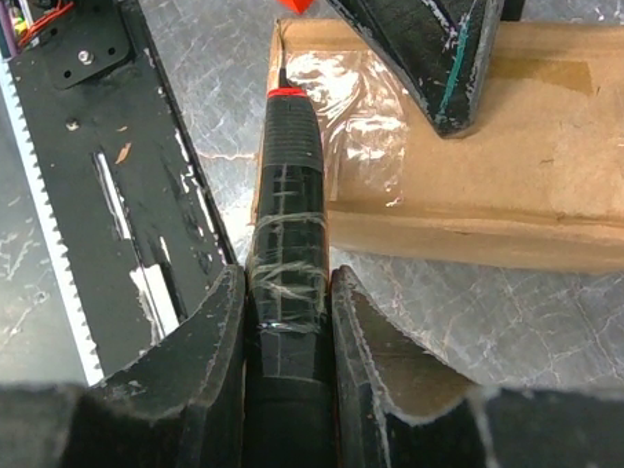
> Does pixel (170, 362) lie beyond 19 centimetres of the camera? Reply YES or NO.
NO
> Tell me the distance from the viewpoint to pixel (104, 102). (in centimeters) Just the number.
44.9
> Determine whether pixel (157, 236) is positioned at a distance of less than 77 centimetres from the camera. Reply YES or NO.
YES
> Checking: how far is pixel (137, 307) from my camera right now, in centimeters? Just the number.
42.4
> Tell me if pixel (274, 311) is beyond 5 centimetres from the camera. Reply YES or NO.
YES
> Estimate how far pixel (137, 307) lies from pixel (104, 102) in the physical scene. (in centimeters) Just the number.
15.9
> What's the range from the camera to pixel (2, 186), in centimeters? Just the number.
45.9
